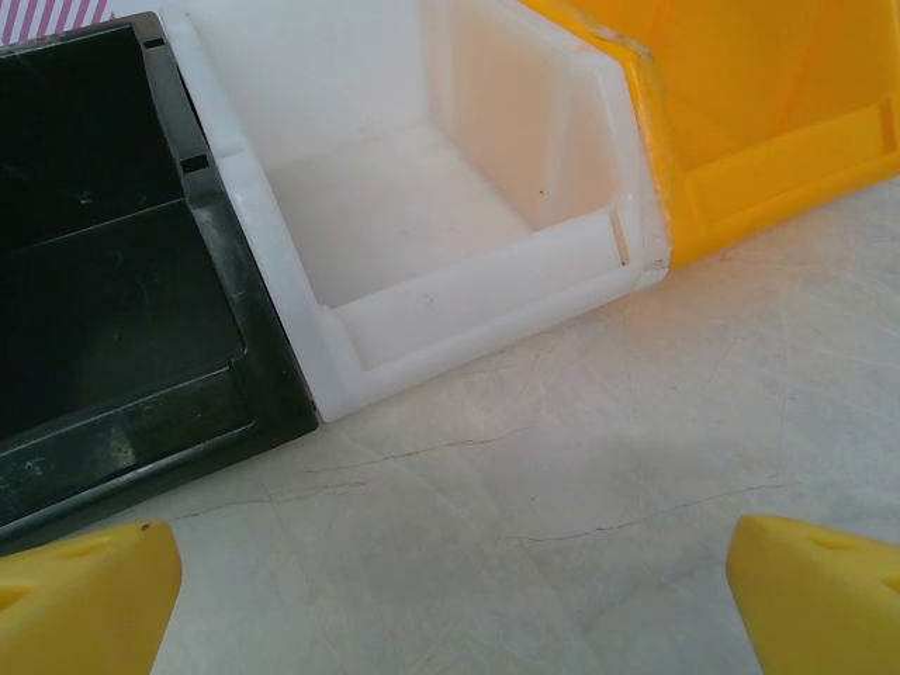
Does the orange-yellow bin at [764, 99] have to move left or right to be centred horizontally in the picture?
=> Left
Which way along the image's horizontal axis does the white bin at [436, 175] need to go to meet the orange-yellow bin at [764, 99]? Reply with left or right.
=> Right
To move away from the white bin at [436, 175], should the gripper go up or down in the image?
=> Down
